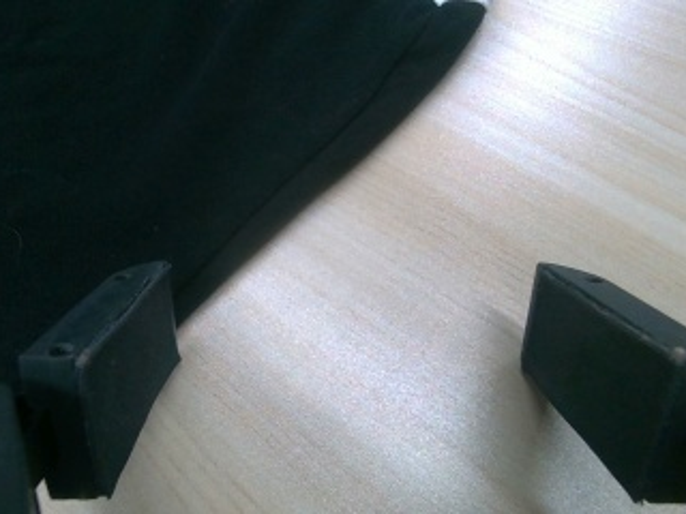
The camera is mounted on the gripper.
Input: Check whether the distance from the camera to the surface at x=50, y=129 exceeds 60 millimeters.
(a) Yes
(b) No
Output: (a) Yes
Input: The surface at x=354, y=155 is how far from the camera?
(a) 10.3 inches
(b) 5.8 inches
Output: (b) 5.8 inches
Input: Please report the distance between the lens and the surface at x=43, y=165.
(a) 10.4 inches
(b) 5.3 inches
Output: (b) 5.3 inches
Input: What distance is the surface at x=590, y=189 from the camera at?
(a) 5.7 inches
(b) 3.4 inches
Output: (a) 5.7 inches
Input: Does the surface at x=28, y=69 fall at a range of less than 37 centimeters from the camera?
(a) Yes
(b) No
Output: (a) Yes
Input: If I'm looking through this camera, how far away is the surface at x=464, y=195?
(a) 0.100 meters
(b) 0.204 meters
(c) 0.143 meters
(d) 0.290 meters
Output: (c) 0.143 meters
